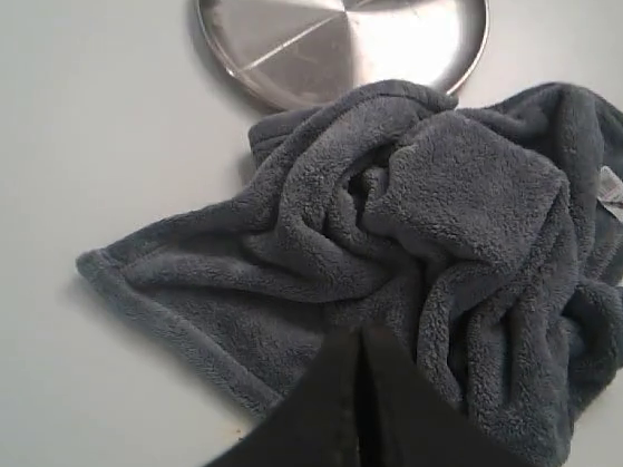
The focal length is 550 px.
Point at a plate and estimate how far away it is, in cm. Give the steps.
Position in the image: (298, 52)
Endpoints: (214, 54), (480, 54)
Apparent span = 480 - 214 = 266 px
Actual span ≈ 23.1 cm
Depth = focal length · actual span / apparent span = 550 · 23.1 / 266 = 47.8 cm
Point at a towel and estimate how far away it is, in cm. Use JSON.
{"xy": [412, 214], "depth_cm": 34.7}
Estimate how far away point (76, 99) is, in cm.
44.1
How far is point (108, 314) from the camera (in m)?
0.386
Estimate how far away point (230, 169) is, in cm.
43.6
